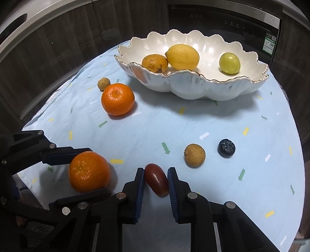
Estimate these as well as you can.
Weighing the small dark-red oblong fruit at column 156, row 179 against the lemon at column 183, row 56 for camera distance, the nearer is the small dark-red oblong fruit.
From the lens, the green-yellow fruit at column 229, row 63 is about 20.1 cm away.
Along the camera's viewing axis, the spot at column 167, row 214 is 9.6 cm out.
